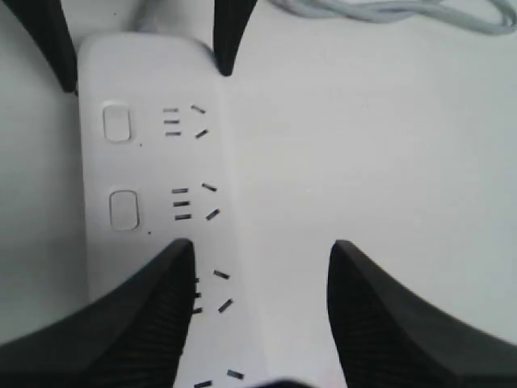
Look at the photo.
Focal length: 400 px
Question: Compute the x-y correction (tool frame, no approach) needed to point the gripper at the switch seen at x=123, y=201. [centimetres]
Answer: left 6.1, up 0.1

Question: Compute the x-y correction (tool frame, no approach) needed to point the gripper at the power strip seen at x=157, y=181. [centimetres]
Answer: left 4.8, up 0.7

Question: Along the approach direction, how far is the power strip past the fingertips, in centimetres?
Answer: 7.4

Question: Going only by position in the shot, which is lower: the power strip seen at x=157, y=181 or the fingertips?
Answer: the fingertips

